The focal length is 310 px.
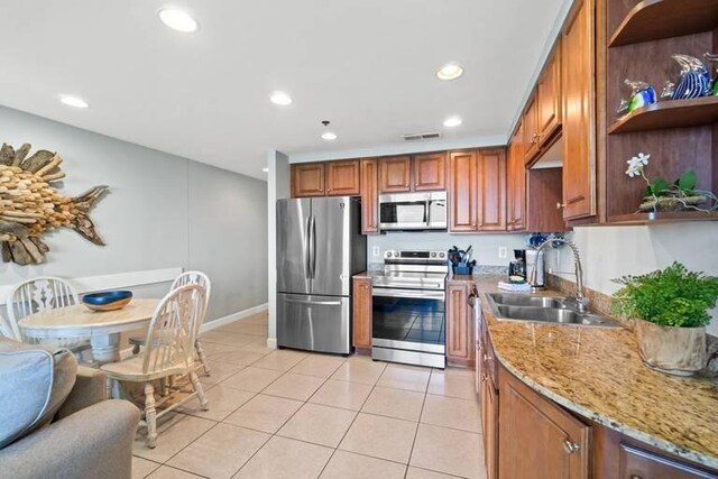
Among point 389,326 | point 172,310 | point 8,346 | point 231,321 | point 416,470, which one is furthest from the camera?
point 231,321

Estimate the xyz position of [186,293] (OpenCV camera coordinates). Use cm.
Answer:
(-124, 39, 223)

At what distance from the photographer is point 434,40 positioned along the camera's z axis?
5.46 feet

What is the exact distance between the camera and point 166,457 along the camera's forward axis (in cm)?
187

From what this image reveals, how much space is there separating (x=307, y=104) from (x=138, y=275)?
2698mm

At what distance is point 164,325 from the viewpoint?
2.18 m

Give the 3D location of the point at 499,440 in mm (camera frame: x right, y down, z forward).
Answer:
(595, 849, 1305)

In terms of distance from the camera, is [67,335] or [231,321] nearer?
[67,335]

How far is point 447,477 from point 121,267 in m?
3.56

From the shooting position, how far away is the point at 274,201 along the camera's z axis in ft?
12.1

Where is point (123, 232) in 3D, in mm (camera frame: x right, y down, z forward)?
(-2541, -73, 3336)

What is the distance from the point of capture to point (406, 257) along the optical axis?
12.1 ft

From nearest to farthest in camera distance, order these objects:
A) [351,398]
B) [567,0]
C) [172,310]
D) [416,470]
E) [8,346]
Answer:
[8,346] → [567,0] → [416,470] → [172,310] → [351,398]

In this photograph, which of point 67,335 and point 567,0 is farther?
point 67,335

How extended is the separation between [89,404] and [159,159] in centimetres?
327

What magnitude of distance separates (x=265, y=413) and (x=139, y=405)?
0.98 meters

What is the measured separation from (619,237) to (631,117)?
897 millimetres

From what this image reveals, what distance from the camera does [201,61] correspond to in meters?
1.83

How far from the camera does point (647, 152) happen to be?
1.06 meters

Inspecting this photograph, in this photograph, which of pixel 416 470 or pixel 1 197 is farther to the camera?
pixel 1 197

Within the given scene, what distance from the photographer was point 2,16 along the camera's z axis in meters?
1.46

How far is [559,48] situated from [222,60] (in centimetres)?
180

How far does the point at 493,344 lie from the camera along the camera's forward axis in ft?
4.16
